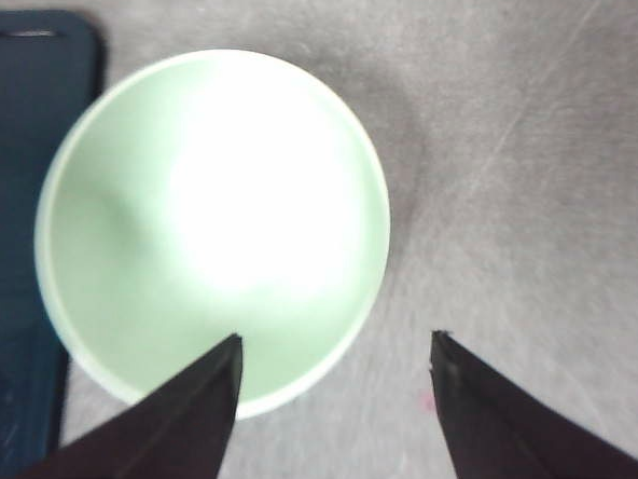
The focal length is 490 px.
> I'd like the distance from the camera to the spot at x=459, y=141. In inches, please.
8.8 in.
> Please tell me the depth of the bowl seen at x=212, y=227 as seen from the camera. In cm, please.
24.3 cm.
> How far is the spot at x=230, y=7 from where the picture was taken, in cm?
25.1 cm.
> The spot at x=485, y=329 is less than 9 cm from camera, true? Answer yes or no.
No.
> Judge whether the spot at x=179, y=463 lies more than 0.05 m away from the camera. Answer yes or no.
Yes.
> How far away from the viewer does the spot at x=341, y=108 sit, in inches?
7.1 in.
